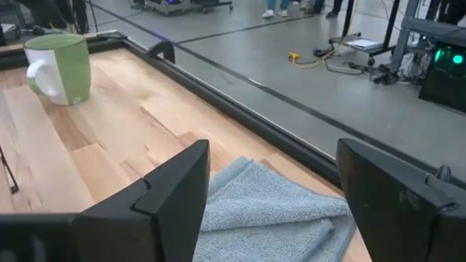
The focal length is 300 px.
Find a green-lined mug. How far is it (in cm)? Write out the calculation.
Position in the image: (57, 73)
Edges: (54, 34), (61, 105)
Span in the image = √((61 − 54)² + (105 − 34)²) = 71 px
True span ≈ 12.0 cm
Depth = focal length × true span / span in the image = 300 × 12.0 / 71 = 50.7 cm
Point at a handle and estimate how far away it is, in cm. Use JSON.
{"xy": [37, 68], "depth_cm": 44.0}
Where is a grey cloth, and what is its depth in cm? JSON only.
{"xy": [272, 222], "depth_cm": 28.6}
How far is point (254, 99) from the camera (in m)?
2.402
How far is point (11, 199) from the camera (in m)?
0.267
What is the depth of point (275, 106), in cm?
231.8
